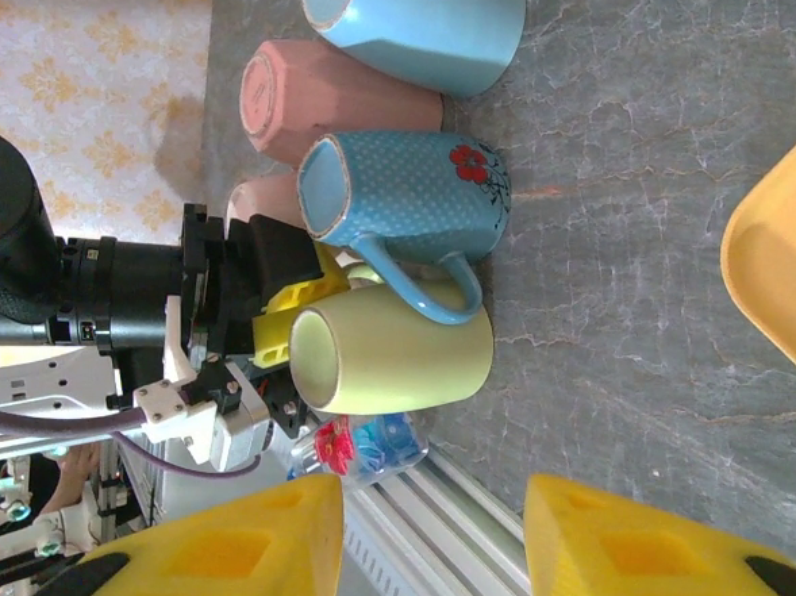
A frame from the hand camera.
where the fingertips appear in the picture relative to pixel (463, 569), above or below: above
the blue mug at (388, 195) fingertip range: 0.194m
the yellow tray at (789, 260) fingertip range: 0.188m
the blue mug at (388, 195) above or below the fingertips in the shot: above
